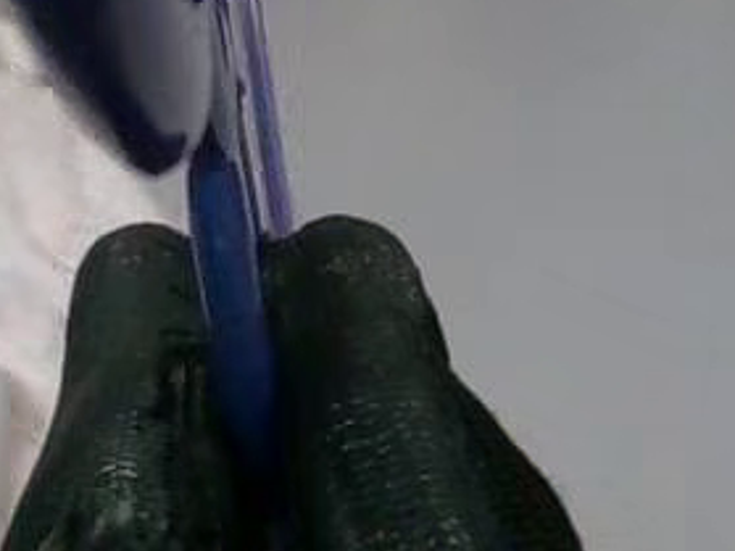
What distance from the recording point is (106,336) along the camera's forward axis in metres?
0.073

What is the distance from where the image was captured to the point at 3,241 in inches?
12.17

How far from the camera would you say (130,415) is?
65 millimetres

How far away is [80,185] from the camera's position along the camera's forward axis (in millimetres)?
355

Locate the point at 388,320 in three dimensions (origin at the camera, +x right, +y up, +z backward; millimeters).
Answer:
(1, -3, -77)

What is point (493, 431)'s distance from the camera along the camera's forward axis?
70 millimetres

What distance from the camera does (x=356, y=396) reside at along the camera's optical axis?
6.9cm

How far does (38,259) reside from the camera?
29.6 centimetres

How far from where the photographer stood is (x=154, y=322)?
0.074 metres

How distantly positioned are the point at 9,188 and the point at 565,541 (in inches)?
12.43

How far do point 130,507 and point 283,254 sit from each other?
0.034 meters

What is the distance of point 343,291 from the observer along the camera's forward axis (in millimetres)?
80

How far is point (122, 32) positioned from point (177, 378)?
0.073ft

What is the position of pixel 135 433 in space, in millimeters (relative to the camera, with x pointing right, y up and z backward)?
(-14, -9, -63)

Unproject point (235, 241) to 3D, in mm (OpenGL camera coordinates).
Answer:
(-9, 2, -74)
